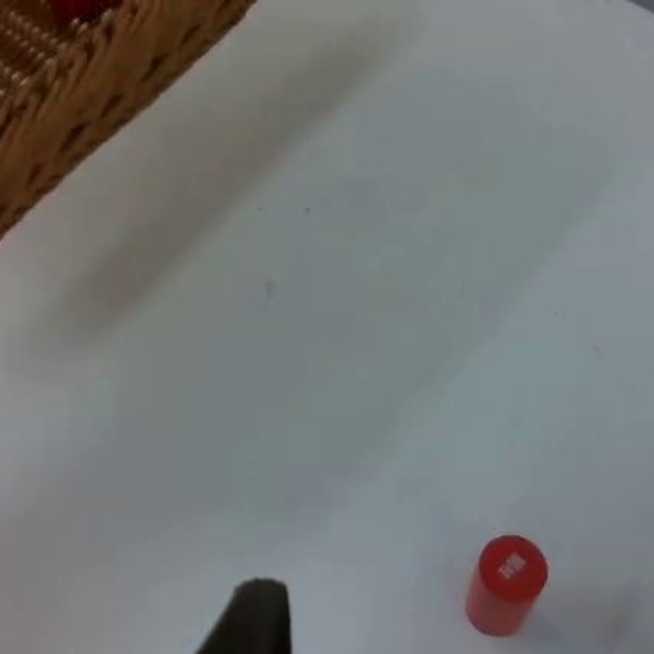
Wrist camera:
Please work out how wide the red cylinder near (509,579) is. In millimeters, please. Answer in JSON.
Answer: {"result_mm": 27}
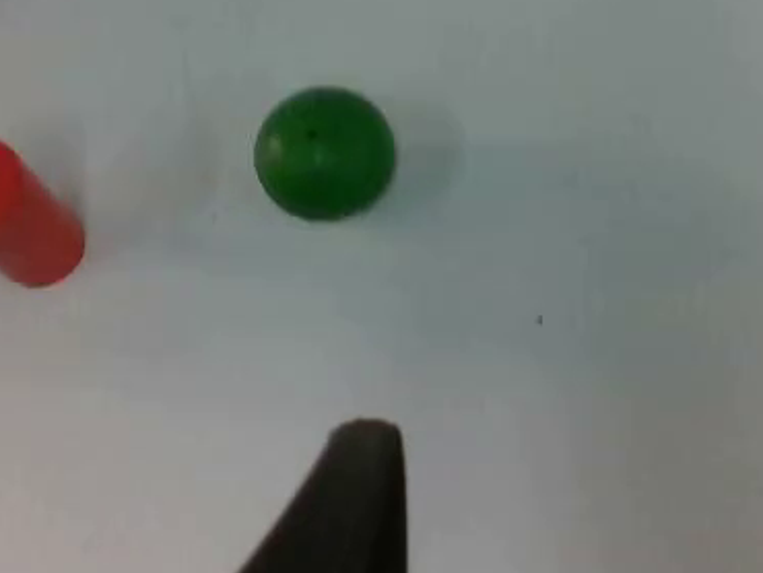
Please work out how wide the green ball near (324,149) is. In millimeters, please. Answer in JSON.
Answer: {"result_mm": 43}
